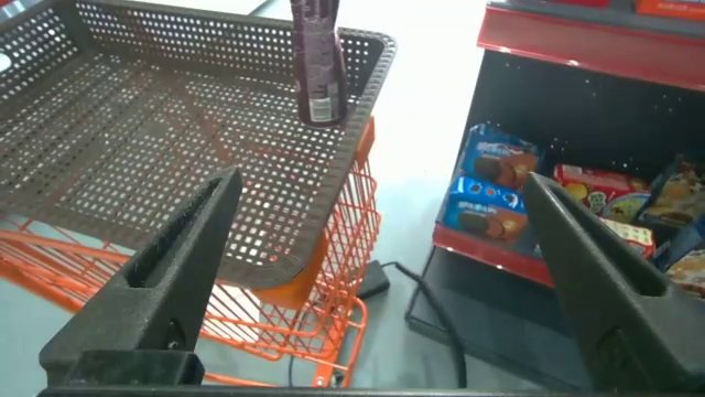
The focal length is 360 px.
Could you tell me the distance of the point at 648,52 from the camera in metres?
0.325

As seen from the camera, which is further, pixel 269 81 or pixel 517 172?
pixel 517 172

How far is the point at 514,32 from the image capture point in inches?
14.04

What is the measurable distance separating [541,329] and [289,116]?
0.778 meters

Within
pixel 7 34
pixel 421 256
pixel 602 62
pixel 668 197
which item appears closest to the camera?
pixel 602 62

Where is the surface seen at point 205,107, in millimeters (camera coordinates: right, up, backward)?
(-187, 122, -453)

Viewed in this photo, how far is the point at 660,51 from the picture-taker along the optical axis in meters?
0.321

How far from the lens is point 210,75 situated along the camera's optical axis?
0.499 meters

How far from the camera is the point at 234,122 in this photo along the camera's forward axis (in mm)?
435

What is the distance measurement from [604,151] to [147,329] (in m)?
0.699

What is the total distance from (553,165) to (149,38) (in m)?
0.666

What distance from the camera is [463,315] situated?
0.869m

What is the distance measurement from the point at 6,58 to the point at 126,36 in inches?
5.50

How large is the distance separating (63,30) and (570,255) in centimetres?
66.7

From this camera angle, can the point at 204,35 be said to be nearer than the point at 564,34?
No

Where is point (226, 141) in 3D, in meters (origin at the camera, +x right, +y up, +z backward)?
(-0.147, 0.072, -0.416)

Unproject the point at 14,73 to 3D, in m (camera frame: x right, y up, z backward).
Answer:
(-0.437, 0.169, -0.459)

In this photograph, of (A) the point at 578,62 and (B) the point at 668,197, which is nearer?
(A) the point at 578,62

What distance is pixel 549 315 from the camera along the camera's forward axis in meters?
0.868

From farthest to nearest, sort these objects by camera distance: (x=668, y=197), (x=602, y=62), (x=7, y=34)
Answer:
(x=668, y=197) > (x=7, y=34) > (x=602, y=62)

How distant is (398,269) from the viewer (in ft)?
3.292

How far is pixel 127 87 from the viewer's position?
476mm

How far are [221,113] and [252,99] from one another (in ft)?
0.143
